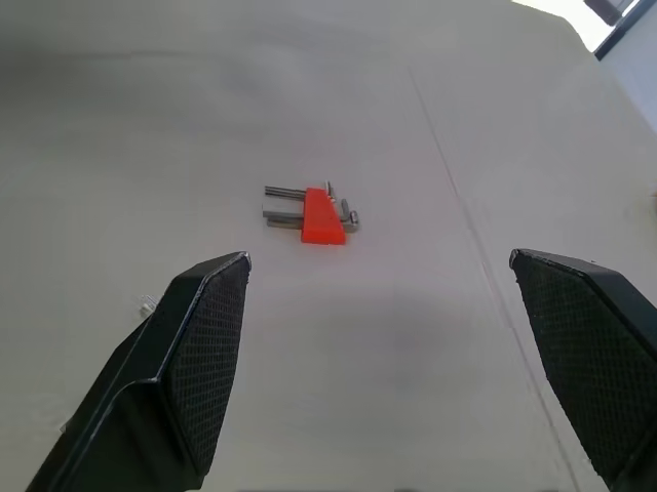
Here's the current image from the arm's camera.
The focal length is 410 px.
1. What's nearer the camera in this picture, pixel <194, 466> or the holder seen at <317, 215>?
pixel <194, 466>
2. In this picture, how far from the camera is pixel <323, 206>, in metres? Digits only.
0.30
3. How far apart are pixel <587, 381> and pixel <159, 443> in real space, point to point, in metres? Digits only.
0.07
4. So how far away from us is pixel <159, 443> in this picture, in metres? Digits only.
0.06
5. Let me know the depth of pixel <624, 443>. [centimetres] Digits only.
6
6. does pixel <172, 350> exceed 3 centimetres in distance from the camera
yes
